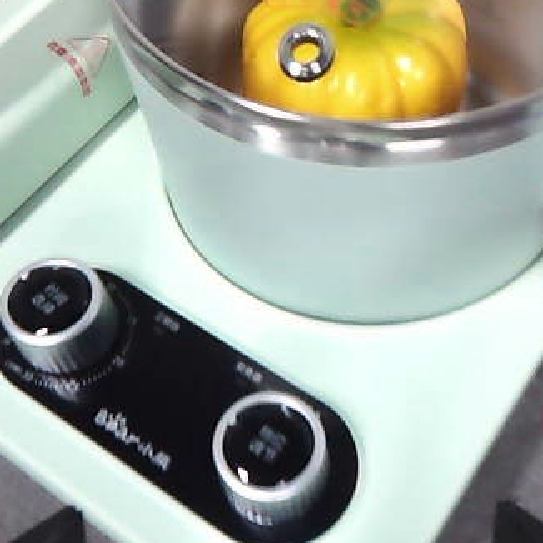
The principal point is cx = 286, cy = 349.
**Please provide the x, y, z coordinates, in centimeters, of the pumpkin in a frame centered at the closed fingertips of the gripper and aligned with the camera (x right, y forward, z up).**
(3.0, 12.0, 12.5)

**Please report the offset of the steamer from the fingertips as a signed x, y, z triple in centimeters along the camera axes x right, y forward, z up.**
(1.8, 8.3, 6.3)

